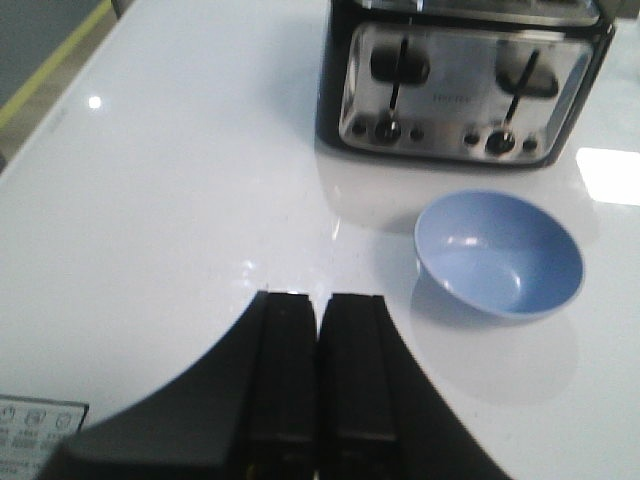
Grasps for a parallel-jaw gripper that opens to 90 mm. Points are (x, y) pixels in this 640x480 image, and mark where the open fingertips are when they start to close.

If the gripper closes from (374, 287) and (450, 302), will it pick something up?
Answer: No

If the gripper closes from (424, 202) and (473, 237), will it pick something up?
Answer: Yes

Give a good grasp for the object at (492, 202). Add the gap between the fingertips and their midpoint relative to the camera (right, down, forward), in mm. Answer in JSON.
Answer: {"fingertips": [[389, 227], [457, 244]], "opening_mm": 61, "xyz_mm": [90, 16, 432]}

